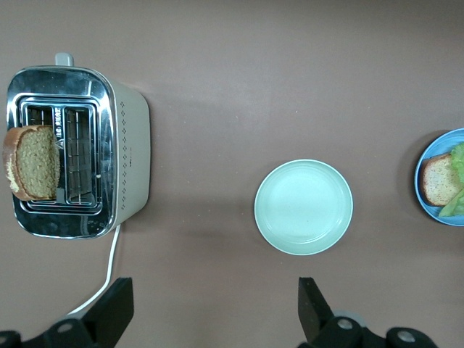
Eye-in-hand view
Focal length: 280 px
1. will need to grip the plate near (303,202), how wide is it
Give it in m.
0.199 metres
